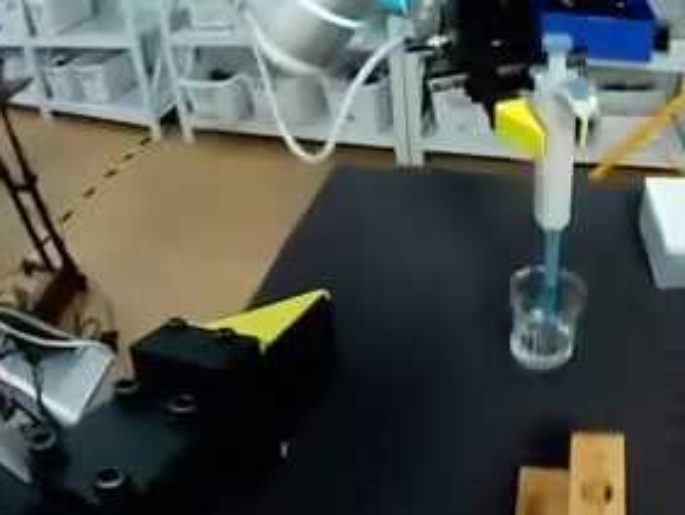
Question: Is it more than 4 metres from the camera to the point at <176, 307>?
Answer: no

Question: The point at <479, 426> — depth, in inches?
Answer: 16.7 inches

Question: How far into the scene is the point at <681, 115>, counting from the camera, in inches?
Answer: 69.5 inches

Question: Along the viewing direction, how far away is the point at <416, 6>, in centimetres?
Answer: 44.5 centimetres

